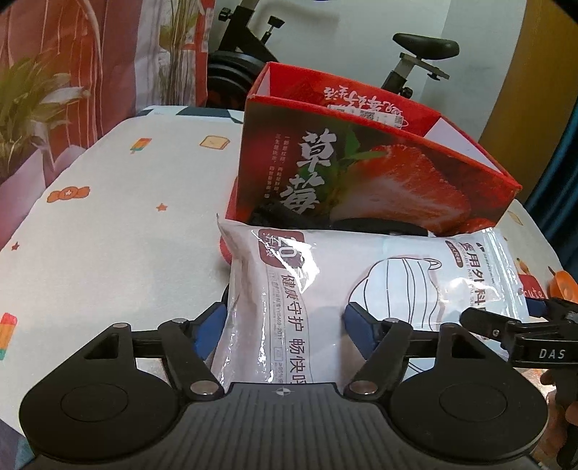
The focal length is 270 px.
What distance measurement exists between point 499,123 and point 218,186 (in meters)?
0.80

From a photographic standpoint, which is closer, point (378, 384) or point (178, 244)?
point (378, 384)

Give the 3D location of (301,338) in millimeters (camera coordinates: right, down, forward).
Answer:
(9, 51, 140)

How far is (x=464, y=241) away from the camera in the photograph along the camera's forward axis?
0.21 metres

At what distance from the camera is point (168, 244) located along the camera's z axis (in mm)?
229

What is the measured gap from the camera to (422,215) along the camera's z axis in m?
0.25

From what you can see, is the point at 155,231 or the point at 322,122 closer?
the point at 322,122

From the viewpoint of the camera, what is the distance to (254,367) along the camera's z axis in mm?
127

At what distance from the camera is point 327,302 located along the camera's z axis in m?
0.15

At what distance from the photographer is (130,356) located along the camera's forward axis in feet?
0.22

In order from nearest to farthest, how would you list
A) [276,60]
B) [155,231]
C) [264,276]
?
[264,276], [155,231], [276,60]

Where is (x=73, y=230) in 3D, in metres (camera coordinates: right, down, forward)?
(-0.213, -0.013, 0.213)

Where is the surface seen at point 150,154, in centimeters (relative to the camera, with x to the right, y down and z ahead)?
(-18.6, -12.4, 32.9)

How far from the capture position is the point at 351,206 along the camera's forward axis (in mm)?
245

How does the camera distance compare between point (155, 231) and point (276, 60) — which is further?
point (276, 60)

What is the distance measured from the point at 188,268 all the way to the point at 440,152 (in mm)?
239

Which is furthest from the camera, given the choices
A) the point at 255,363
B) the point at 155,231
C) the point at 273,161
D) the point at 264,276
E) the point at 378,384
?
the point at 155,231

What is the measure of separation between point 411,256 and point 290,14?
3.801 feet

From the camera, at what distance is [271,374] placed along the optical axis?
4.96 inches

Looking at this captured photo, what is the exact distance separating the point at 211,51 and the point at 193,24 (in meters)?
0.29

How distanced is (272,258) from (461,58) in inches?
44.74

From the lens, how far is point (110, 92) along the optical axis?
325 millimetres

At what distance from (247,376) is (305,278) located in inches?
2.60
